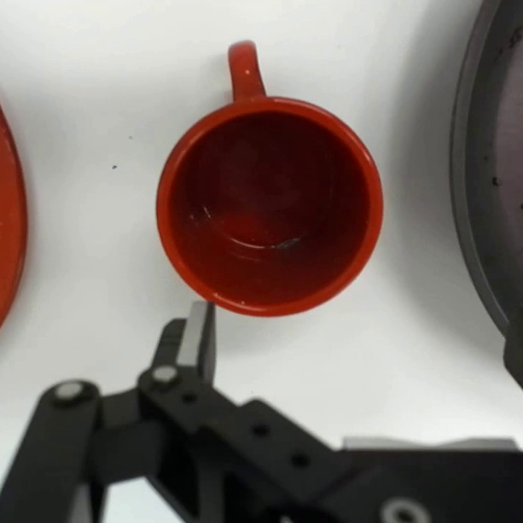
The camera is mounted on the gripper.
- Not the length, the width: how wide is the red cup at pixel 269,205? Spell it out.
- nine centimetres
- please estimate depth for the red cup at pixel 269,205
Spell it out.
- thirty centimetres
